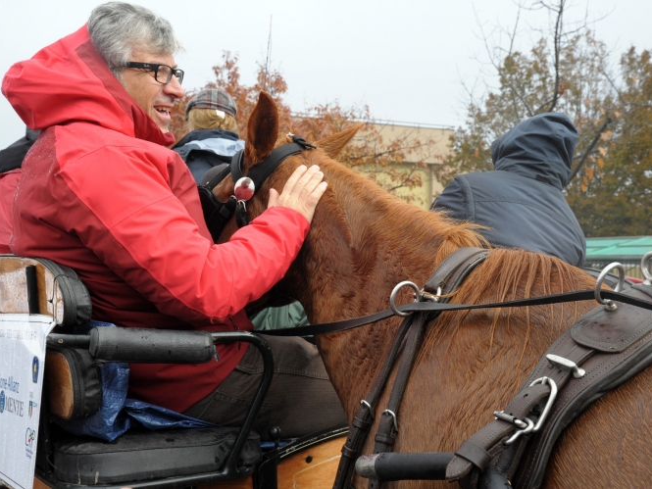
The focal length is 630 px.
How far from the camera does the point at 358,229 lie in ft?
7.12

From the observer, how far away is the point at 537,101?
11.9 metres

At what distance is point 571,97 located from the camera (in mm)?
14327

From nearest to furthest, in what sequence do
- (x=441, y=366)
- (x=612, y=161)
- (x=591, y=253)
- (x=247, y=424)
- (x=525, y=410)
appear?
(x=525, y=410) → (x=441, y=366) → (x=247, y=424) → (x=591, y=253) → (x=612, y=161)

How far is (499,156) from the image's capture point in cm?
350

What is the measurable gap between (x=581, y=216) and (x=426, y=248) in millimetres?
20604

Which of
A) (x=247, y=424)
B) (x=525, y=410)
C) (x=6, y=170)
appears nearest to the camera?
(x=525, y=410)

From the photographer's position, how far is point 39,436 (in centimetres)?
205

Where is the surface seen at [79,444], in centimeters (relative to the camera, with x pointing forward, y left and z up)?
(199, 78, -63)

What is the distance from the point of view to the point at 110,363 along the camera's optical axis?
1.99 meters

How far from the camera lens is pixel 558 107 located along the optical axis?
1405cm

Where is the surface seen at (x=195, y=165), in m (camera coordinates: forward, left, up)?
(3.30, 0.68, 0.41)

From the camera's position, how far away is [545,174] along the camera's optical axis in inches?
129

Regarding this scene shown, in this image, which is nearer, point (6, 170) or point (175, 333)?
point (175, 333)

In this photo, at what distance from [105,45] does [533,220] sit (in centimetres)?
200

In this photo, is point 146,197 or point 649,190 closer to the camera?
point 146,197

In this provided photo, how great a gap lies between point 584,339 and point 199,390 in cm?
133

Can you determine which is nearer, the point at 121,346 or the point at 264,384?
the point at 121,346

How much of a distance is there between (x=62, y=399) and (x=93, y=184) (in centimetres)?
67

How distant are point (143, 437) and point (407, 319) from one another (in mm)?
960

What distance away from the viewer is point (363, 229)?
215 cm

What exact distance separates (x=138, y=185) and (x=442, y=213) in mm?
1012

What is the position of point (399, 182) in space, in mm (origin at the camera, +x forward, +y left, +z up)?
(9873, -1151, 967)
